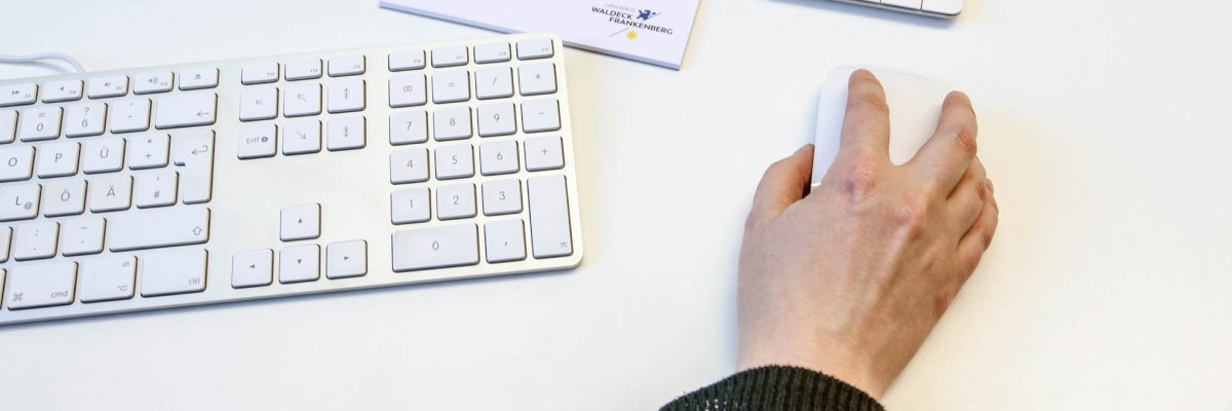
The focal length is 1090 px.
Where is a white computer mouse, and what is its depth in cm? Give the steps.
Pixel: (901, 115)
Opposite edges: (817, 128), (944, 100)
Apparent size = sqrt((944 - 817)^2 + (128 - 100)^2) = 130 px
True size: about 5.5 cm
Distance from the camera = focal length * true size / apparent size = 1090 * 5.5 / 130 = 46.1 cm
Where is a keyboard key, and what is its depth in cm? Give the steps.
Pixel: (158, 228)
Opposite edges: (107, 233), (208, 222)
Apparent size = sqrt((208 - 107)^2 + (233 - 222)^2) = 102 px
True size: about 4.1 cm
Distance from the camera = focal length * true size / apparent size = 1090 * 4.1 / 102 = 43.8 cm
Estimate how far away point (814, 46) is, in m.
0.50
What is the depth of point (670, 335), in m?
0.44
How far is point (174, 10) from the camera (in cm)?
52.2
